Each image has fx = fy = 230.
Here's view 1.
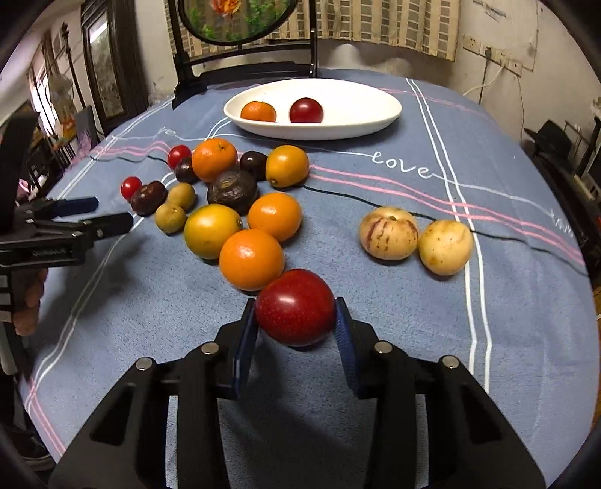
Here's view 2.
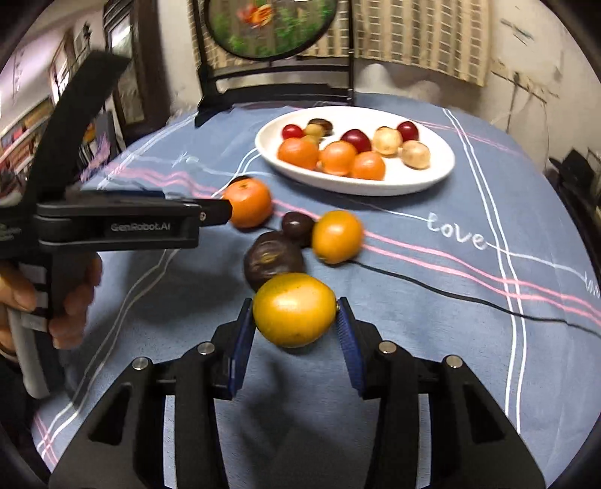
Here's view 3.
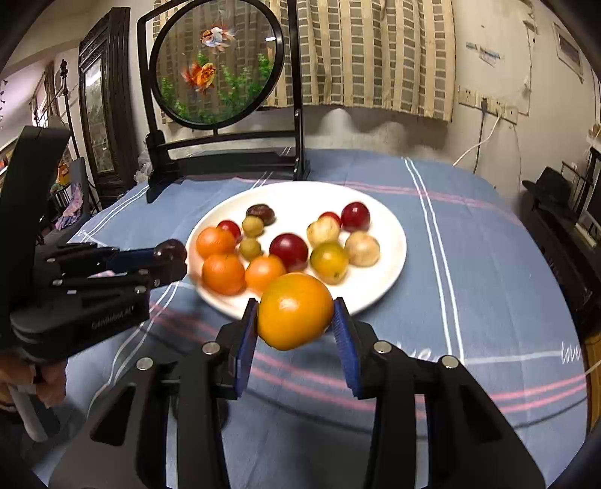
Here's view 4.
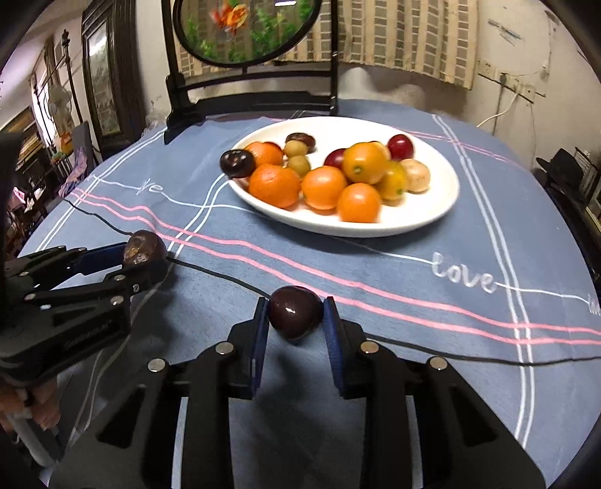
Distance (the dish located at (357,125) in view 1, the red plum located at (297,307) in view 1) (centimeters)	20
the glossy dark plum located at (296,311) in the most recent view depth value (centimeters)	11
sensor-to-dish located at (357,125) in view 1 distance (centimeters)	21
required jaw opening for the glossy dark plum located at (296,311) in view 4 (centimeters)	3
